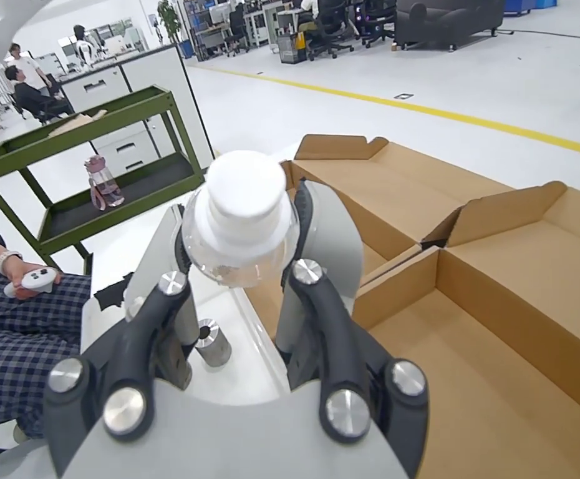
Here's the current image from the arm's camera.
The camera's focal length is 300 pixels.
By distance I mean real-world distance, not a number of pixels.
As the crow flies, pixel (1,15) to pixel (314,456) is 26.8 inches.
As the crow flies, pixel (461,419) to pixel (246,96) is 150.5 inches.
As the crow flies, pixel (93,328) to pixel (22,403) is 13.3 inches.
